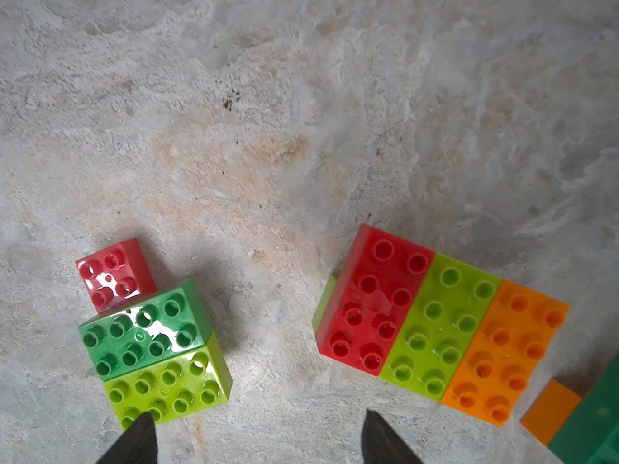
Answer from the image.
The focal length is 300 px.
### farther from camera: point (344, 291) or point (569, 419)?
Point (569, 419)

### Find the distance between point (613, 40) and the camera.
7.6 inches

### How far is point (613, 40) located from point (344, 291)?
7.3 inches

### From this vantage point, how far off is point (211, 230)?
7.2 inches

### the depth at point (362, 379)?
7.8 inches

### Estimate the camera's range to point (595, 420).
7.0 inches

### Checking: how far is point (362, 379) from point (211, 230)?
5.1 inches

